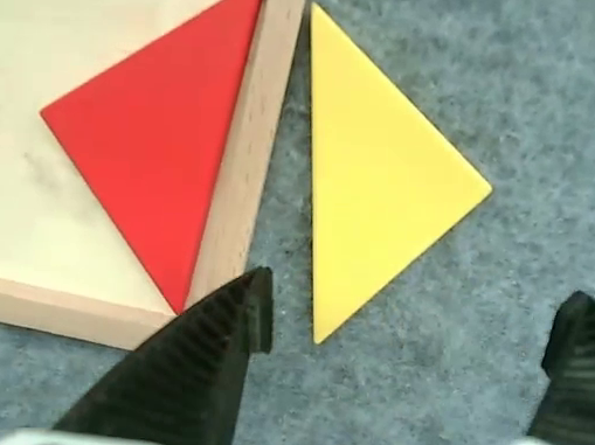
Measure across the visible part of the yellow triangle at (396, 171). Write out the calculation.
Actual size ≈ 4.5 cm
Opposite edges: (313, 172), (476, 171)
Apparent size = √((476 - 313)² + (172 - 171)²) = 163 px
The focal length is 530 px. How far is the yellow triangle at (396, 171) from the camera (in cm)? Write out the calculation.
Distance from the camera = focal length · actual size / apparent size = 530 · 4.5 / 163 = 14.6 cm
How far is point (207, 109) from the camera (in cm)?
13.9
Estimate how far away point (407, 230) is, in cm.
14.8
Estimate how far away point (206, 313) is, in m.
0.104
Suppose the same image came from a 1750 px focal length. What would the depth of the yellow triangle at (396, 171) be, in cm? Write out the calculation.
Distance from the camera = focal length · actual size / apparent size = 1750 · 4.5 / 163 = 48.3 cm
